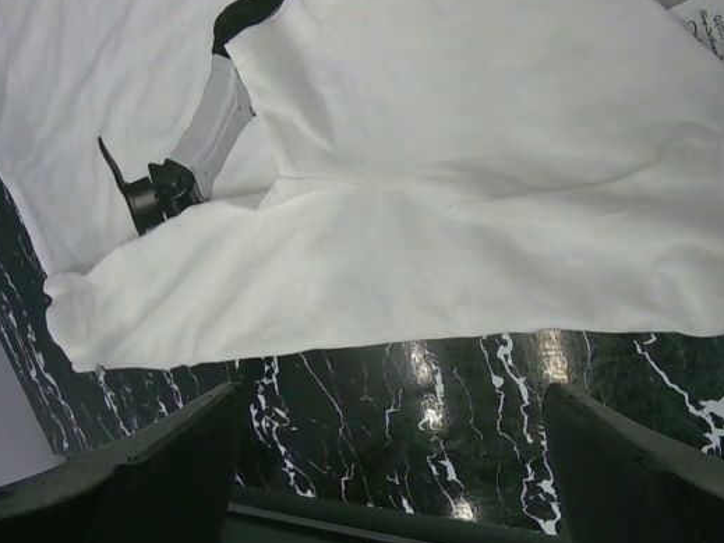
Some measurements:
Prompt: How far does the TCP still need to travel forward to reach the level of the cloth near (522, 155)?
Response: 14.1 centimetres.

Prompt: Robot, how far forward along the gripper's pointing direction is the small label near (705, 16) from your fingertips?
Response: 12.9 centimetres.

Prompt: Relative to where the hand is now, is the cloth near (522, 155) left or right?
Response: Right.

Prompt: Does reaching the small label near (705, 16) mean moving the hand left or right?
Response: Right.

